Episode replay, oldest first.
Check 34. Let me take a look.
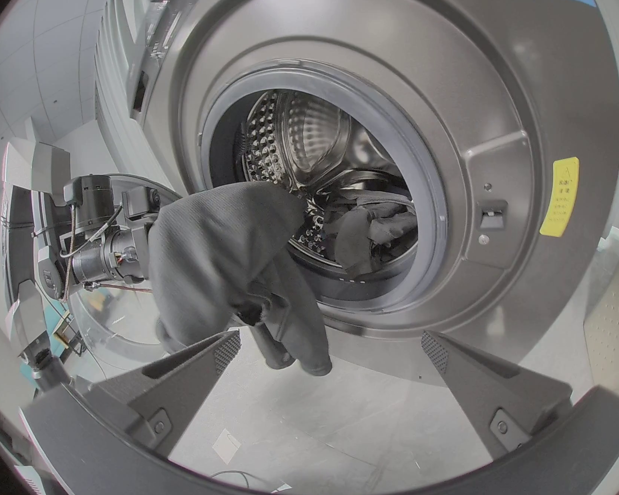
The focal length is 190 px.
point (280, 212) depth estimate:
19.4 cm.
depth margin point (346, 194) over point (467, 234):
27.2 cm.
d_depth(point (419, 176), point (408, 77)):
3.4 cm.
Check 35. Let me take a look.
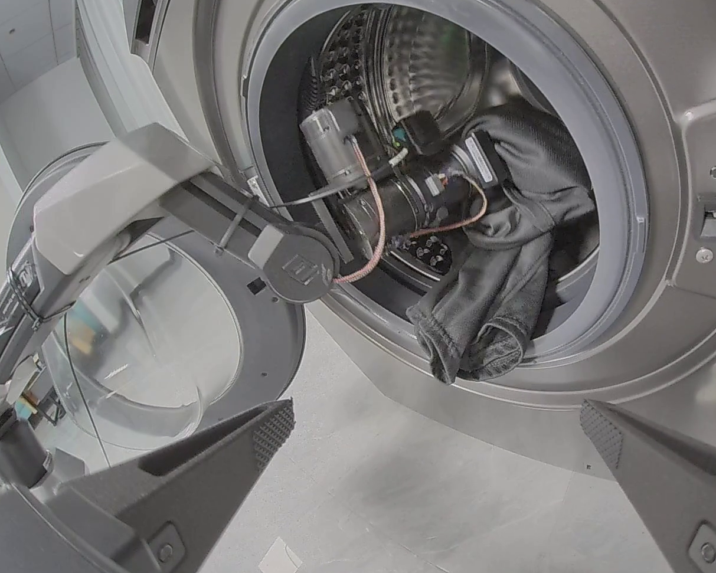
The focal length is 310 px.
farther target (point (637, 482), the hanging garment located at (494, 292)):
The hanging garment located at (494, 292).
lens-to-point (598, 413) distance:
7.4 cm.
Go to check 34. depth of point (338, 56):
9.1 cm.
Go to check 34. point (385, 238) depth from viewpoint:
27.1 cm.
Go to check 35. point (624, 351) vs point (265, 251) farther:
Point (265, 251).
